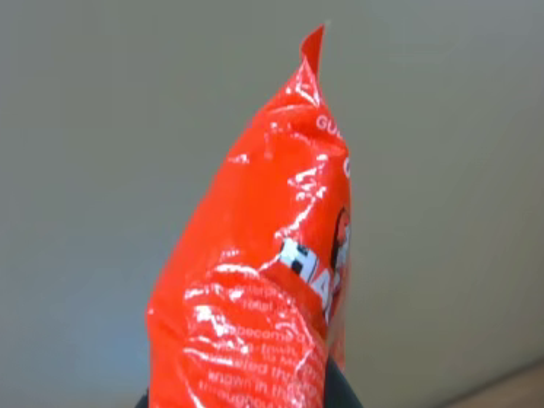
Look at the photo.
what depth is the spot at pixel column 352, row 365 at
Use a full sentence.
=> In camera coordinates, the spot at pixel column 352, row 365 has a depth of 412 millimetres.
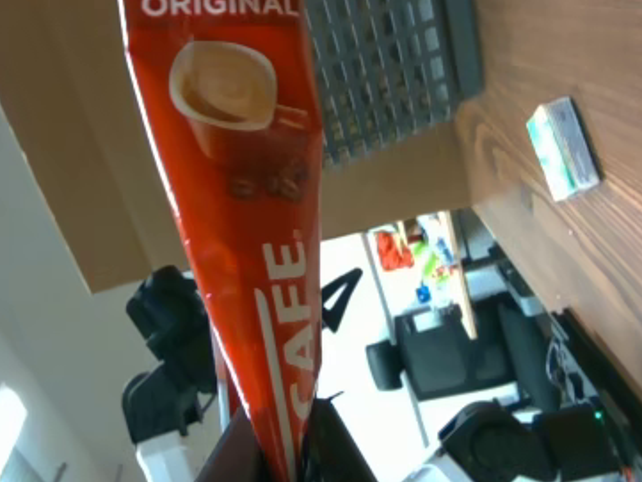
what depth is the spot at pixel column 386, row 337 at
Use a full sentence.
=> In camera coordinates, the spot at pixel column 386, row 337 has a depth of 3008 millimetres.
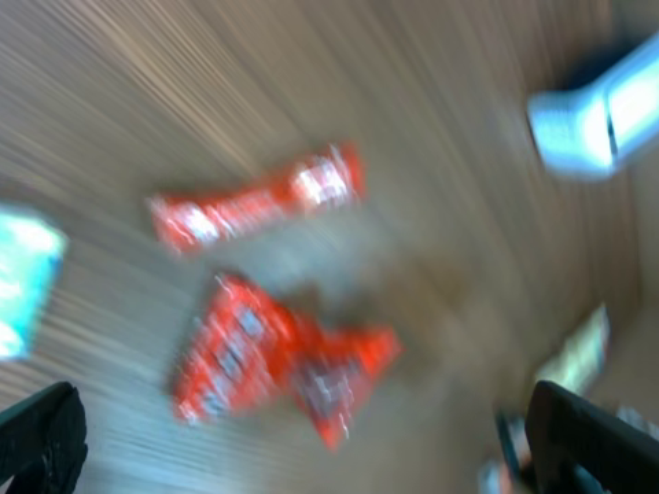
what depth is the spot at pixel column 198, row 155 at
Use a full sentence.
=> In camera coordinates, the spot at pixel column 198, row 155 has a depth of 264 millimetres.
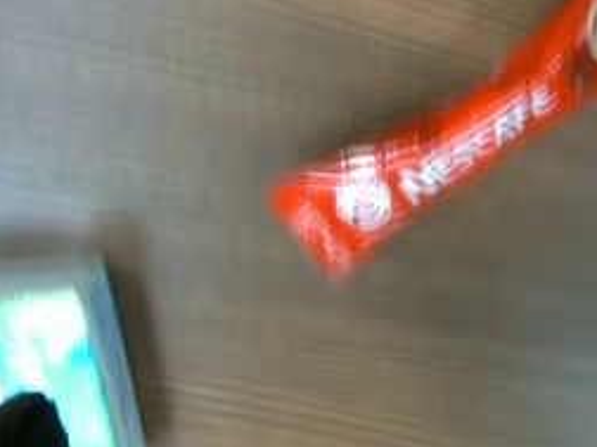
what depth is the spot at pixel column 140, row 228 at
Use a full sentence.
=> In camera coordinates, the spot at pixel column 140, row 228 has a depth of 233 millimetres.
